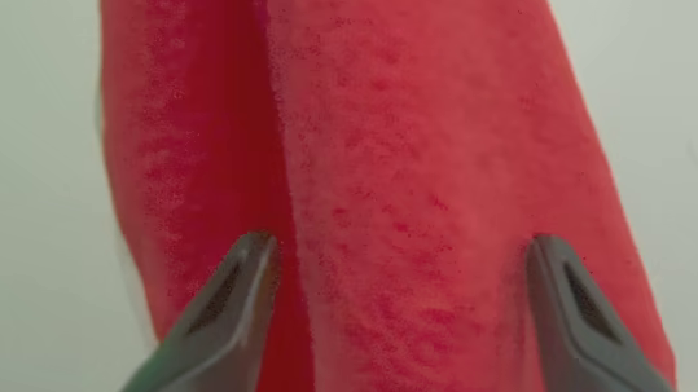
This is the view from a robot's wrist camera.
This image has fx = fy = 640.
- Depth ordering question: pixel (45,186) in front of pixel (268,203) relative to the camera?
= No.
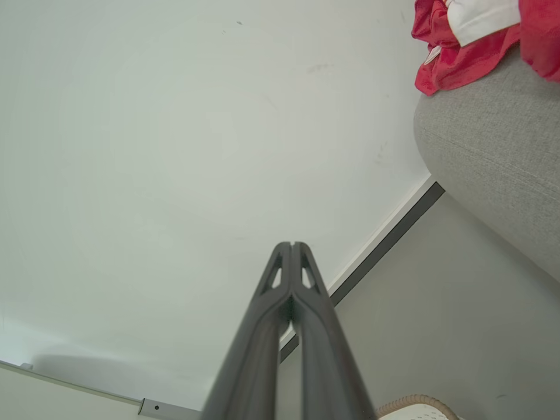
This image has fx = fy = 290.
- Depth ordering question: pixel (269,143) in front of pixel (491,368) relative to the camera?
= No.
